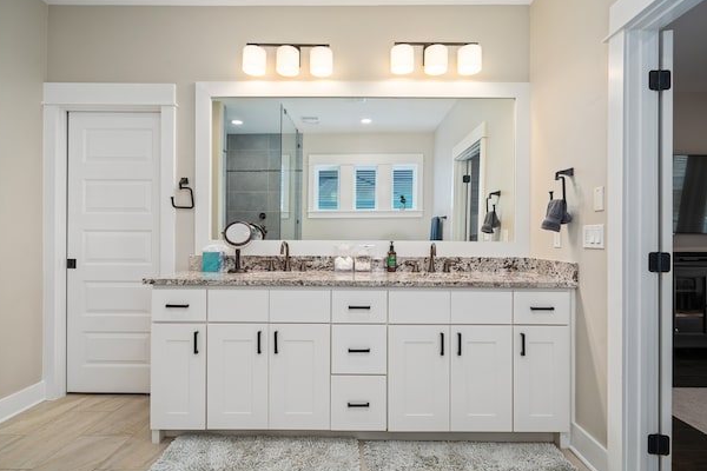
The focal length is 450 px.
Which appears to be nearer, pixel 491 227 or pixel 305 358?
pixel 305 358

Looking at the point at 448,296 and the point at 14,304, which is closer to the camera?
the point at 448,296

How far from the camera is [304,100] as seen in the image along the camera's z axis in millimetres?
3001

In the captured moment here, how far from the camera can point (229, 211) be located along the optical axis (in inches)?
119

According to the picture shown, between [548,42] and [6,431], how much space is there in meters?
3.82

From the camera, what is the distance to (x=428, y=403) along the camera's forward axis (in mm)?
2354

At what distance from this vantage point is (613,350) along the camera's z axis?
1.99 metres

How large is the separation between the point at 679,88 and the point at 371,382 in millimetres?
4356

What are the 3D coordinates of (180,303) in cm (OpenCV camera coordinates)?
(-91, 36, 241)

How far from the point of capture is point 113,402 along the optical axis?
2996 mm

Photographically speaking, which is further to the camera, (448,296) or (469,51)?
(469,51)

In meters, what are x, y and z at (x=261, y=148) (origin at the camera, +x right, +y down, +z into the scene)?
(-0.61, -0.57, 3.02)

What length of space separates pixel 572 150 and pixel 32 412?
353 cm

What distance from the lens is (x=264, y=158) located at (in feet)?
9.90

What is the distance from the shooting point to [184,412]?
239 centimetres

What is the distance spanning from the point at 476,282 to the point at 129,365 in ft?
7.89

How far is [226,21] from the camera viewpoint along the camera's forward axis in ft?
9.81

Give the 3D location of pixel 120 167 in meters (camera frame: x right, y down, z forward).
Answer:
(-1.59, -0.46, 3.12)

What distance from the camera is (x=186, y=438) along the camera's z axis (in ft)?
7.99

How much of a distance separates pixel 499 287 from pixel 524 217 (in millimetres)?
767

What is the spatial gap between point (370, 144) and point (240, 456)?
6.49 ft
